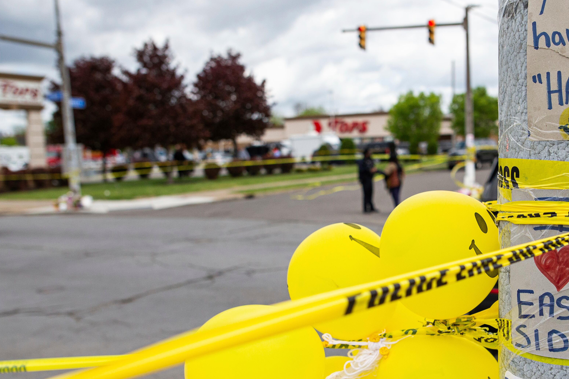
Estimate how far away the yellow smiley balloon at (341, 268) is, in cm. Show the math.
Opposite edges: (343, 223), (343, 340)
Real span: about 31.9 cm
Span in pixels = 340 - 223 = 117 px
Focal length: about 580 px
Distance from the camera = focal length * real span / span in pixels = 580 * 31.9 / 117 = 158.1 cm
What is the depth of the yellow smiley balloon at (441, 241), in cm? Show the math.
Opposite edges: (439, 190), (439, 319)
Real span: about 30.7 cm
Span in pixels = 319 - 190 = 129 px
Distance from the camera = focal length * real span / span in pixels = 580 * 30.7 / 129 = 138.0 cm
